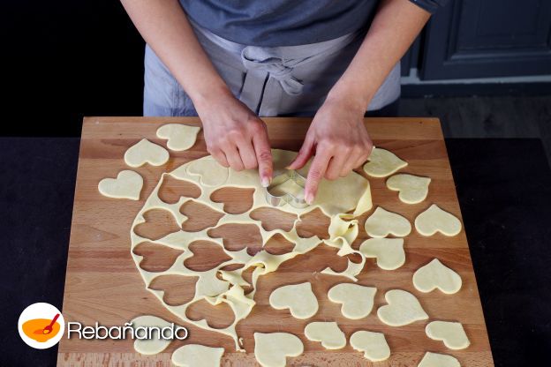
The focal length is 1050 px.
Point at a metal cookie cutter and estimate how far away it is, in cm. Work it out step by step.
Pixel: (286, 195)
Edge pixels: (266, 200), (305, 180)
Size in the image = √((305 − 266)² + (200 − 180)²) = 44 px
True size ≈ 6.3 cm
Distance = focal length × true size / size in the image = 1050 × 6.3 / 44 = 150.3 cm
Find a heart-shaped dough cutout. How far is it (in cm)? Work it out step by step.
Pixel: (401, 309)
Edge pixels: (379, 308), (426, 312)
Size in the image = √((426 − 379)² + (312 − 308)²) = 47 px
True size ≈ 6.1 cm
Distance = focal length × true size / size in the image = 1050 × 6.1 / 47 = 136.3 cm
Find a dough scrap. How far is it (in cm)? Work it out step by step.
Pixel: (261, 260)
Edge pixels: (139, 271), (369, 186)
Size in the image = √((369 − 139)² + (271 − 186)²) = 245 px
True size ≈ 34.1 cm
Distance = focal length × true size / size in the image = 1050 × 34.1 / 245 = 146.1 cm
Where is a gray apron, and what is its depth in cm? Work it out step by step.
Pixel: (265, 77)
Edge pixels: (145, 82), (399, 70)
Size in the image = √((399 − 145)² + (82 − 70)²) = 254 px
True size ≈ 38.7 cm
Distance = focal length × true size / size in the image = 1050 × 38.7 / 254 = 160.0 cm
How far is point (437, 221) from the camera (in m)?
1.455
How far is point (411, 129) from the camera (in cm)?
157.9
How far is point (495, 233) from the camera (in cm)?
159.3
